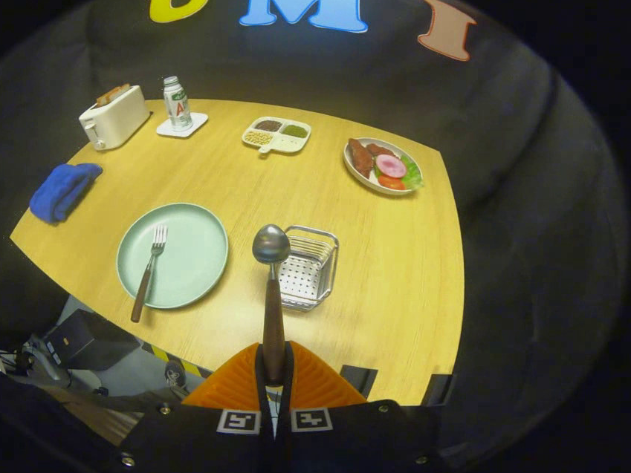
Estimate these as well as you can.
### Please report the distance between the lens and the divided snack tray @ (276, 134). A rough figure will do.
Around 566 mm.

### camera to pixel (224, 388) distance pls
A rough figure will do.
Around 78 mm.

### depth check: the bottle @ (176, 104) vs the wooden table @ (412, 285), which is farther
The bottle.

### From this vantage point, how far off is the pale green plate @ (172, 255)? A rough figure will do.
Around 360 mm.

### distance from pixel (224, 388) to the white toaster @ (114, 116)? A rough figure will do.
Around 753 mm.

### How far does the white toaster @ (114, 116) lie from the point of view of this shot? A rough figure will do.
Around 411 mm.

